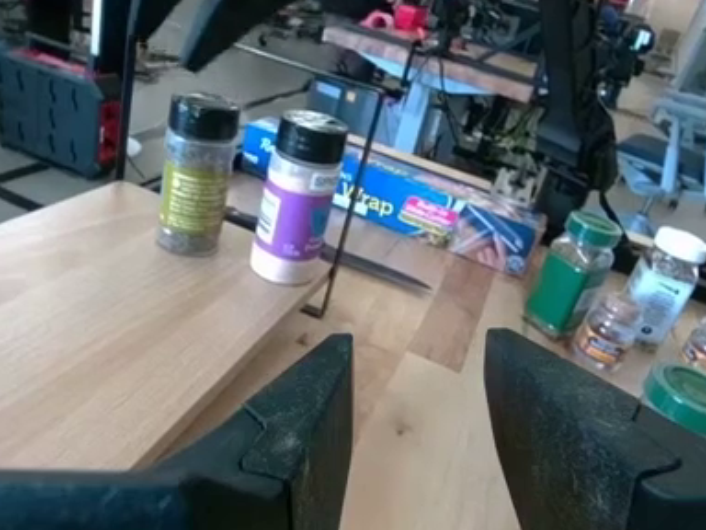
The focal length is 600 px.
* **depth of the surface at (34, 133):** 2.3 m.
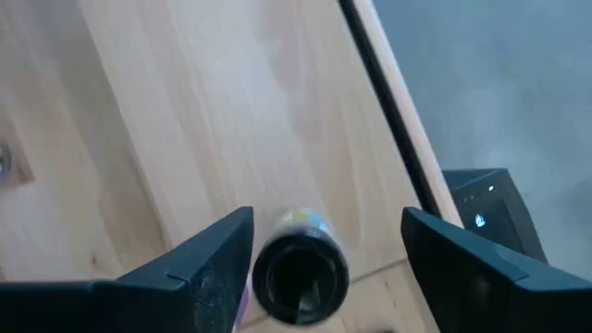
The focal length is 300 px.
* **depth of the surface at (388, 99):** 0.3 m.
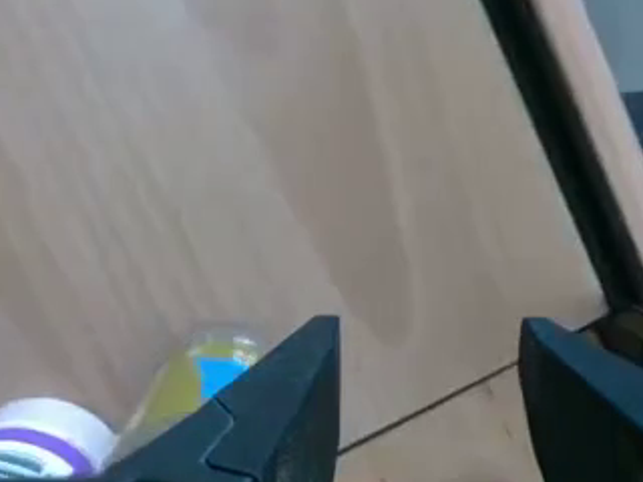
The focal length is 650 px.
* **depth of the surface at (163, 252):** 0.2 m.
